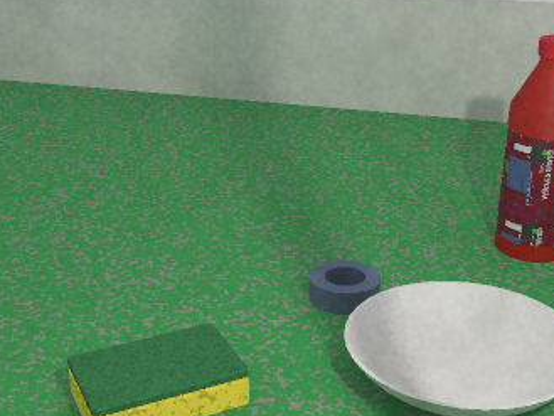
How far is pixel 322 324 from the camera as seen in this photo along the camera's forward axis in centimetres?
67.1

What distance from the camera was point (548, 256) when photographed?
0.76 m

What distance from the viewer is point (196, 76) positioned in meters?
1.21

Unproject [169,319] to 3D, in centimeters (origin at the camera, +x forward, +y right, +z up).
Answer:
(67.9, -8.1, -8.4)

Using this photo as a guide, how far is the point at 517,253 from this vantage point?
76.6 cm

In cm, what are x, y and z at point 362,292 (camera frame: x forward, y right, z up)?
(67.8, 6.5, -6.4)

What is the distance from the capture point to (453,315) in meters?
0.66

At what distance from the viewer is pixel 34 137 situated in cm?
106.1

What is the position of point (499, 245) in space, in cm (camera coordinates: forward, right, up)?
(78.2, 19.5, -3.3)

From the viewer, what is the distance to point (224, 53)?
118.1cm

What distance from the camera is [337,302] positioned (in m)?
0.68

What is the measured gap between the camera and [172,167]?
3.186 feet
